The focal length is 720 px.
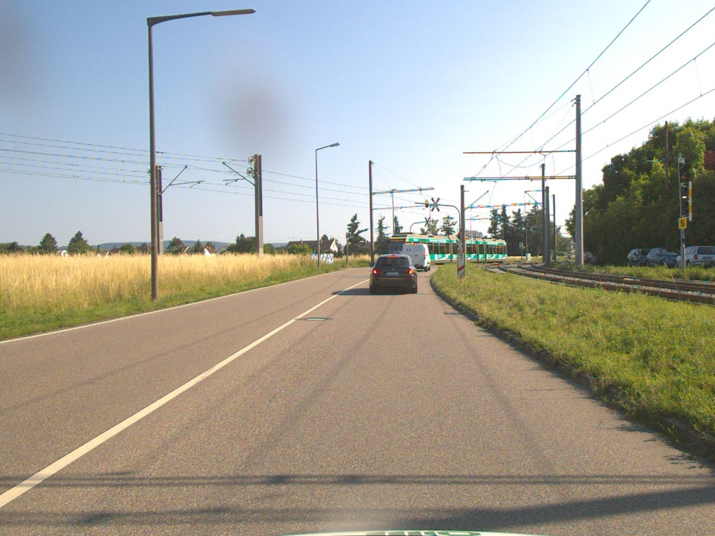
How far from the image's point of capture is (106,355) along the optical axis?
11.0 meters

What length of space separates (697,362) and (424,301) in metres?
15.2

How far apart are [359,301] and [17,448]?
55.0 ft

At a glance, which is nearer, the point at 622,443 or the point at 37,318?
the point at 622,443

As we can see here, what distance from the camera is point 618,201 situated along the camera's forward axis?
62108mm

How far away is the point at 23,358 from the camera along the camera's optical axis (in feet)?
35.8

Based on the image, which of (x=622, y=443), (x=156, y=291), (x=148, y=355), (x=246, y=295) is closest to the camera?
(x=622, y=443)

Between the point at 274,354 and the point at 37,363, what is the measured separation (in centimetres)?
332

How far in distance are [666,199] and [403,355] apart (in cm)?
4750

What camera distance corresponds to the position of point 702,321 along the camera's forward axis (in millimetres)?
8741

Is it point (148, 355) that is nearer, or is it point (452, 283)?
point (148, 355)

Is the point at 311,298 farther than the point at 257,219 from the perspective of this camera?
No

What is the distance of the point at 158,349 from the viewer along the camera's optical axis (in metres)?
11.7

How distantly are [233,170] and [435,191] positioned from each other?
85.6 ft

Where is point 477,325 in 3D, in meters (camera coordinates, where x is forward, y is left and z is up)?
(15.04, -2.52, -1.16)

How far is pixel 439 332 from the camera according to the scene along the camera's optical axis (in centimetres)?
1384

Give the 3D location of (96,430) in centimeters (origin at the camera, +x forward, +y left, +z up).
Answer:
(638, 227, -135)

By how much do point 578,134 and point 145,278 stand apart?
32.1 metres

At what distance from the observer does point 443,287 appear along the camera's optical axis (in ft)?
87.1

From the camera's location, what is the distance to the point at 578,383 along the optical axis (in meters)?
8.58

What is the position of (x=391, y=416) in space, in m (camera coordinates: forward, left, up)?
(6.89, -0.32, -1.35)

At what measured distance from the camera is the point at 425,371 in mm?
9370

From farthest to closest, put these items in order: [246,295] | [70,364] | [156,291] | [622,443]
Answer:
[246,295] → [156,291] → [70,364] → [622,443]
